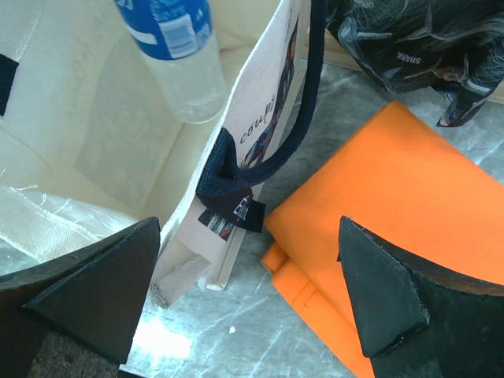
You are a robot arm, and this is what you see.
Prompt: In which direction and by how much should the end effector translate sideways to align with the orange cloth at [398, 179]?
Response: right: 6.8 inches

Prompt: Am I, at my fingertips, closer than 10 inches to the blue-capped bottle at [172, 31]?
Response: yes

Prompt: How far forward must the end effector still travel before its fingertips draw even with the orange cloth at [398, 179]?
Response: 6.6 inches

